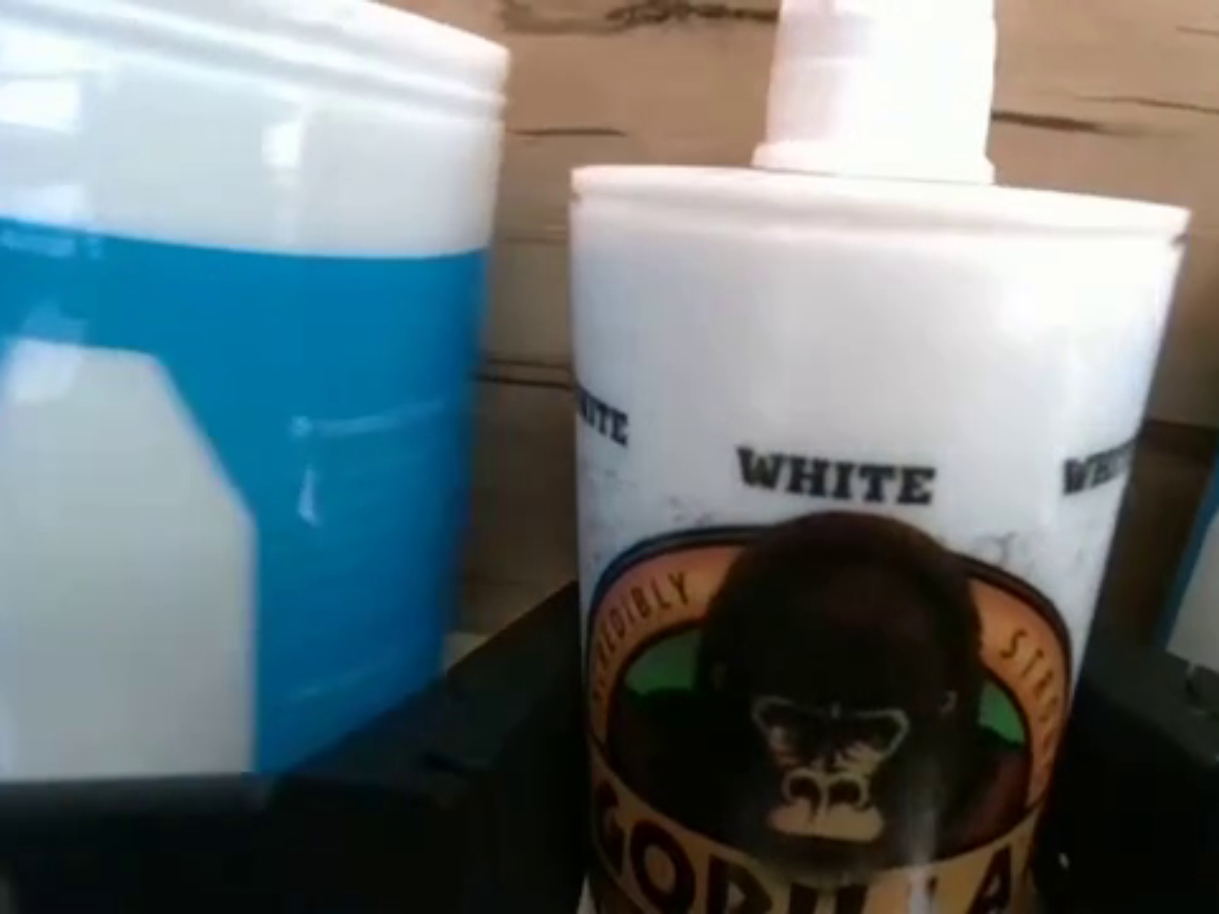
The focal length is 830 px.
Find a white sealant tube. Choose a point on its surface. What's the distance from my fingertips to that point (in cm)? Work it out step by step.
Where the fingertips would meet: pixel (804, 596), depth ≈ 10.9 cm
White sealant tube: pixel (874, 511), depth ≈ 5.6 cm
Forward = object depth - fingertip depth = 5.6 - 10.9 = -5.3 cm
Right of the fingertips ≈ 0.0 cm
Down from the fingertips ≈ -1.5 cm
Distance = √(forward² + right² + down²) = √((-5.3)² + 0.0² + (-1.5)²) = 5.5 cm
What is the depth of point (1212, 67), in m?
0.09
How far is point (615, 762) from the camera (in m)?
0.07
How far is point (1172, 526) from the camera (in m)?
0.10
